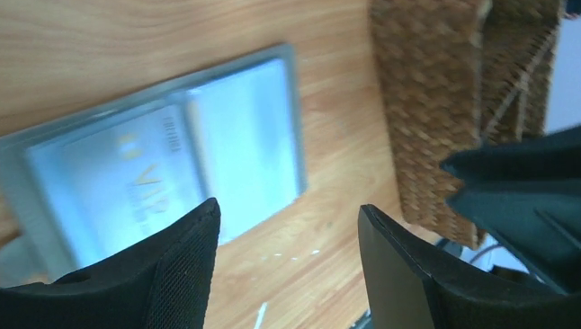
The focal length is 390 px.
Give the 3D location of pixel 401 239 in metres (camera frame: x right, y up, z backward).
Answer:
(0.030, -0.020, -0.105)

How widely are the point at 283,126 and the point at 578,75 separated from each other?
22.92 inches

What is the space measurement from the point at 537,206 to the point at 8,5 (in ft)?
0.722

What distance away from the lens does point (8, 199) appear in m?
0.152

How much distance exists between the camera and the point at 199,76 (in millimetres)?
195

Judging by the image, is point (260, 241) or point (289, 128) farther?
point (260, 241)

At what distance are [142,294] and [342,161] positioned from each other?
0.826ft

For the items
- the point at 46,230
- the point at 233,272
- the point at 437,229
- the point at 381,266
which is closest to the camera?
the point at 381,266

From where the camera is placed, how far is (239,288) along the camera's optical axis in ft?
0.886

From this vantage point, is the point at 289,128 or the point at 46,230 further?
the point at 289,128

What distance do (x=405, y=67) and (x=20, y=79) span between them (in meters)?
0.238

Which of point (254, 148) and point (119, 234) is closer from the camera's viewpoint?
point (119, 234)

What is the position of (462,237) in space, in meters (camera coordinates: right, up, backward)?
(0.169, -0.072, -0.379)

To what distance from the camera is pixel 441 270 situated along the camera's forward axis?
8.4 cm

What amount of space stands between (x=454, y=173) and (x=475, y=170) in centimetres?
1.0

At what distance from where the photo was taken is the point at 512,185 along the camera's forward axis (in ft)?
0.562

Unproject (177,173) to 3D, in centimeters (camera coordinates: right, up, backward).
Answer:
(-5.6, -0.5, -19.3)

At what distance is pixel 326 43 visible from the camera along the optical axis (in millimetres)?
258

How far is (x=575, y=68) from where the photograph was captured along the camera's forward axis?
59.2cm

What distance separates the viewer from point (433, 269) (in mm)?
84

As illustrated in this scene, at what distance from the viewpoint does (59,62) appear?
15.1 cm

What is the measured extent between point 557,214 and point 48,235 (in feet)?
0.716

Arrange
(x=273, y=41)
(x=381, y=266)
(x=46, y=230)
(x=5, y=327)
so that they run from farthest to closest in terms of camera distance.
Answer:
(x=273, y=41) → (x=46, y=230) → (x=381, y=266) → (x=5, y=327)
